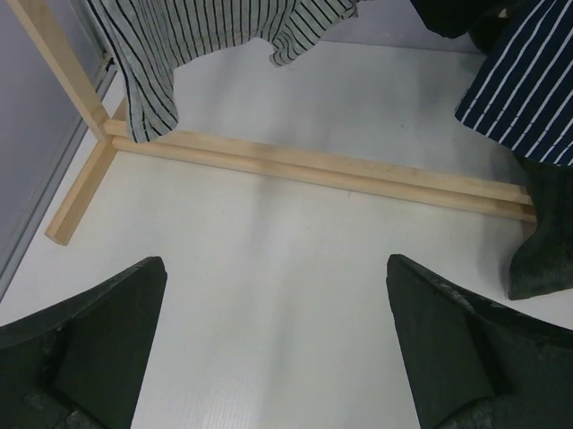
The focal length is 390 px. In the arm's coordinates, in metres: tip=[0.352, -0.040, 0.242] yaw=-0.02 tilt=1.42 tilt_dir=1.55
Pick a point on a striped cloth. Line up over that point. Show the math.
Striped cloth: pixel (557, 100)
Going straight down, the gripper lands at: (284, 366)
Error right in the picture: about 0.118 m
Error up in the picture: about 0.060 m
Picture right, in the arm's axes = (cos(yaw), sin(yaw)) = (cos(-0.02), sin(-0.02)) = (1.000, -0.020)
Picture up, in the arm's axes = (-sin(yaw), cos(yaw)) = (0.020, 1.000)
Move = error right * picture right + error up * picture up = 0.118 * (1.000, -0.020) + 0.060 * (0.020, 1.000) = (0.119, 0.058) m
Goal = tip + move = (0.352, -0.040) + (0.119, 0.058) = (0.471, 0.018) m
Length of the move = sqrt(0.119^2 + 0.058^2) = 0.132 m
Lined up before the move (within 0.02 m)? 0.132 >= 0.02, so no
